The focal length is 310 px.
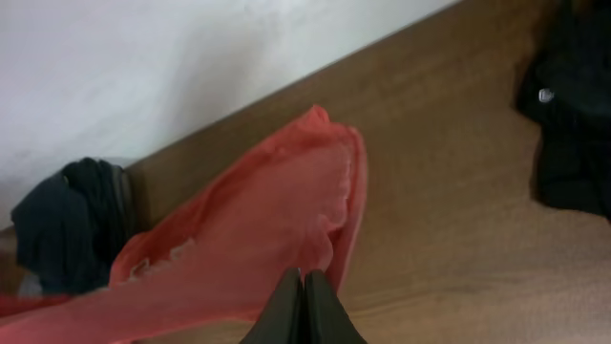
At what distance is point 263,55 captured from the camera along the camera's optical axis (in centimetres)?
52.1

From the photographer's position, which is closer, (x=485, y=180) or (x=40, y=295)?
(x=485, y=180)

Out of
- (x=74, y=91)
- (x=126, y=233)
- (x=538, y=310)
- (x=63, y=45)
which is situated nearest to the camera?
(x=538, y=310)

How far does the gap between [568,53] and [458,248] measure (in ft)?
0.933

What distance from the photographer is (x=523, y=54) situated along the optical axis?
444 mm

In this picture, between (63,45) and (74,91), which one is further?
(74,91)

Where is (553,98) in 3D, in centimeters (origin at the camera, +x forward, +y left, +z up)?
(39.1, -32.0, 9.2)

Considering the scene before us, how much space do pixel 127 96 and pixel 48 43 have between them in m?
0.135

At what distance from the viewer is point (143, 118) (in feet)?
1.942

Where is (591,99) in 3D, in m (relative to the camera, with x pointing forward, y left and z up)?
(0.368, -0.346, 0.085)

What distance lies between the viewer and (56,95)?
1.606 feet

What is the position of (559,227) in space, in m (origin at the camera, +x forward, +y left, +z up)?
(0.375, -0.314, -0.070)

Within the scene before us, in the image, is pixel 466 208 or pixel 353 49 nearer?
pixel 466 208

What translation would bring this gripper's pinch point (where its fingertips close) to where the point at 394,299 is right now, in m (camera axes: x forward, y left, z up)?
(0.330, -0.127, -0.142)

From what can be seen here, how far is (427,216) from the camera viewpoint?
1.434 feet

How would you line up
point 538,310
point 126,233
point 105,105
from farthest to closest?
point 126,233 > point 105,105 > point 538,310

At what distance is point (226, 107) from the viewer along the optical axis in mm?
619

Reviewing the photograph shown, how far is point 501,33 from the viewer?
1.521 ft

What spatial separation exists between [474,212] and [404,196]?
0.309 feet

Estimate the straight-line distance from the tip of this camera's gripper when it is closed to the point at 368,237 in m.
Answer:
0.385

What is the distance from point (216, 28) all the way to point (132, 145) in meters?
0.357

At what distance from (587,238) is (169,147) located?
0.716 m

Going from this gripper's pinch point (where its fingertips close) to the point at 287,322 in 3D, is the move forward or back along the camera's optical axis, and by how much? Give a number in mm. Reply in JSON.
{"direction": "back", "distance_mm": 34}

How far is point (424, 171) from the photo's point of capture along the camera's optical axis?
45.5cm

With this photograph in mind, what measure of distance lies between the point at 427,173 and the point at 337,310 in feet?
1.393

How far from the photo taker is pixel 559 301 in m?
0.357

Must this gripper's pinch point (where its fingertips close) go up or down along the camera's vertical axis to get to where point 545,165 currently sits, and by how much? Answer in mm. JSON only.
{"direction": "up", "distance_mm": 41}
